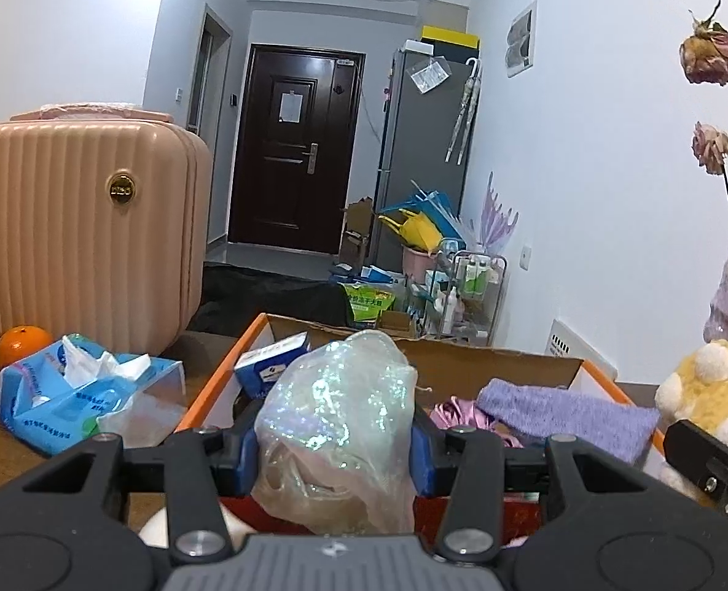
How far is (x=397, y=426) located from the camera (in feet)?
0.393

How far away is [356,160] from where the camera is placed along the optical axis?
4474 mm

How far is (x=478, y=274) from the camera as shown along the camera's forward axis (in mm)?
1871

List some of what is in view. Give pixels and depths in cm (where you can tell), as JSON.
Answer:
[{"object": "blue carton", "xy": [271, 366]}, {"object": "blue tissue pack", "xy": [87, 390], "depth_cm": 26.8}, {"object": "purple cloth", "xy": [566, 414], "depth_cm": 30.4}, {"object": "orange cardboard box", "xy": [215, 388], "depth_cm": 27.2}, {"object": "crumpled iridescent plastic bag", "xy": [338, 414], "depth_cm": 11.7}, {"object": "pink ribbed case", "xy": [69, 218], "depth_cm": 34.7}]

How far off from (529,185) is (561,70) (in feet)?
1.678

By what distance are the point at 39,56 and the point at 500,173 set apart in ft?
9.420

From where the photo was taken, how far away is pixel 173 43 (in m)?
2.437

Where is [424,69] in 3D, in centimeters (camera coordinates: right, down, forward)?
(40.5, -144.6, 268.3)

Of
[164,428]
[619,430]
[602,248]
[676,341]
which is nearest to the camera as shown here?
[619,430]

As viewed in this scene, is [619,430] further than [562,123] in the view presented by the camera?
No

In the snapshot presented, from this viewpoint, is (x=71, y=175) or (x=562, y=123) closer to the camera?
(x=71, y=175)

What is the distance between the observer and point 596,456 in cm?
8.6

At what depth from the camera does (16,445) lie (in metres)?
0.255

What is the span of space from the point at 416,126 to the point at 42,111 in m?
2.647

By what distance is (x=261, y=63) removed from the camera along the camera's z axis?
416.5cm

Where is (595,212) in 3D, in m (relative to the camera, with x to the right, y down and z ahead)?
(0.712, -0.254, 1.267)

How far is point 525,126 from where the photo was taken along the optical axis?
1892 millimetres

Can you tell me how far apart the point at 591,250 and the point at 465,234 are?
103.9 cm
